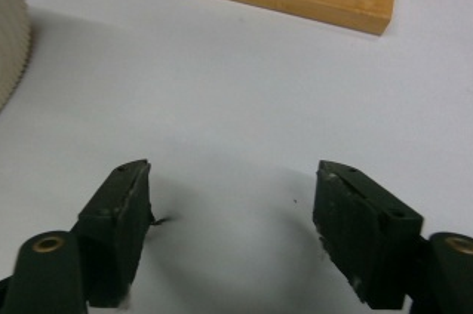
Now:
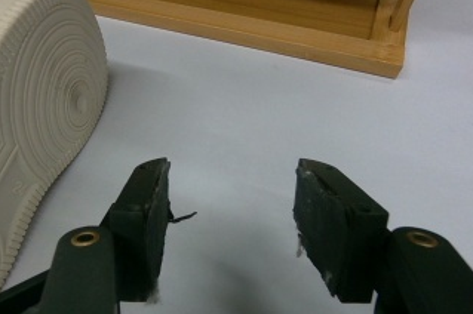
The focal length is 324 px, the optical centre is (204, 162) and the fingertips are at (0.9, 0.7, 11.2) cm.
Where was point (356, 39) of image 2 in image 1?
out of view
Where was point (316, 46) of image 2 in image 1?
out of view
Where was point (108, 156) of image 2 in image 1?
[33, 127]
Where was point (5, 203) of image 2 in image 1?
out of view
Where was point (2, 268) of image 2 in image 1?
out of view
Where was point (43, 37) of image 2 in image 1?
out of view
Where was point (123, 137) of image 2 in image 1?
[54, 104]
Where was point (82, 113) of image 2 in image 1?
out of view
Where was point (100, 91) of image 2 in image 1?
[16, 45]
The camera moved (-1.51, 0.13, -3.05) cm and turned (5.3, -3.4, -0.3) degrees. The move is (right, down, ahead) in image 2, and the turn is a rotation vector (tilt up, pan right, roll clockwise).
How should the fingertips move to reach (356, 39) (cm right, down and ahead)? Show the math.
Match in image 1: out of view, so can't triangulate
Estimated depth ≈ 20.0 cm
Right of the camera ≈ 9.5 cm
Down from the camera ≈ -7.7 cm
From the fingertips = (right, down, depth) − fingertips = (9.5, -7.7, 20.0) − (0.9, 0.7, 11.2) = (8.6, -8.4, 8.8) cm
Would closing now pinch that exact spot? no
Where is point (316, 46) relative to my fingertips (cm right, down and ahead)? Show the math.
Match in image 1: out of view, so can't triangulate
Estimated depth ≈ 19.8 cm
Right of the camera = (x − centre x) × depth / focal length = (316 − 204) × 19.8 / 324 = 6.8 cm
Down from the camera = (y − centre y) × depth / focal length = (46 − 162) × 19.8 / 324 = -7.1 cm
From the fingertips = (right, down, depth) − fingertips = (6.8, -7.1, 19.8) − (0.9, 0.7, 11.2) = (5.9, -7.8, 8.6) cm
Would closing now pinch that exact spot? no
